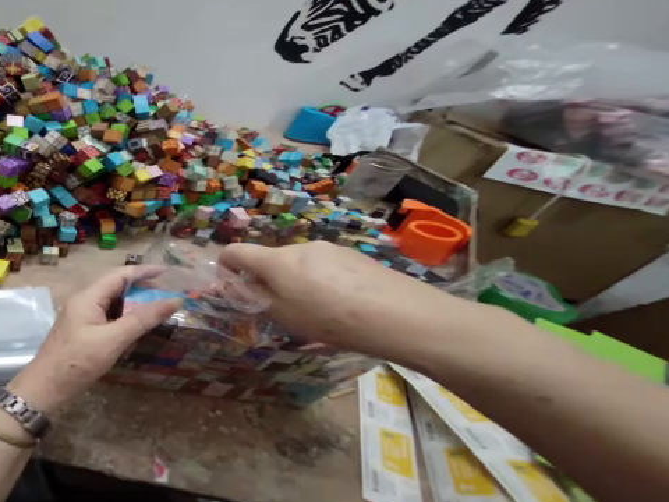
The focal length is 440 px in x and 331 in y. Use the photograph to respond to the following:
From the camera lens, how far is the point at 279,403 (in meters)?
0.454

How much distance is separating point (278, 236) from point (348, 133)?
0.704 m

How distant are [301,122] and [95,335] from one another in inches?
47.71

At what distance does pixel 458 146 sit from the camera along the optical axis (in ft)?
4.066

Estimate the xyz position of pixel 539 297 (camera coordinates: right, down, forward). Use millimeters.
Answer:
(239, 85, 813)

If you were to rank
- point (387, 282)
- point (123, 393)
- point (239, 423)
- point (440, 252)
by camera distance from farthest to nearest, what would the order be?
point (440, 252), point (239, 423), point (123, 393), point (387, 282)

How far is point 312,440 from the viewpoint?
435mm

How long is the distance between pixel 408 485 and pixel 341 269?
307 mm

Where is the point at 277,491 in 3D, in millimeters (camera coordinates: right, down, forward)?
(-37, 249, 367)

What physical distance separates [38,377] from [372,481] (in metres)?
0.314

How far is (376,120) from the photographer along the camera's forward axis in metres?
1.308

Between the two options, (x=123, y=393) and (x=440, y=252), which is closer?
(x=123, y=393)

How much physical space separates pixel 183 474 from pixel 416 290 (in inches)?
10.19

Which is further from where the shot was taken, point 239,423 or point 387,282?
point 239,423

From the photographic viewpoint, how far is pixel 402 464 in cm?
46.2

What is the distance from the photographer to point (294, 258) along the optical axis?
0.899 feet

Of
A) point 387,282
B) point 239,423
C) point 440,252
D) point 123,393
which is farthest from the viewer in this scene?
point 440,252

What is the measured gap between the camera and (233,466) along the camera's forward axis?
36.7cm

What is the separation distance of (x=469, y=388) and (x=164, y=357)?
0.202m

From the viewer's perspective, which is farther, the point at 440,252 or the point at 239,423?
the point at 440,252

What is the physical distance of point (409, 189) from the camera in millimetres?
1147

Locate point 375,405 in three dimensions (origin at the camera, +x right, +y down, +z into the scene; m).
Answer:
(0.036, 0.203, 0.515)

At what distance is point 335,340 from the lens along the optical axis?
0.253m
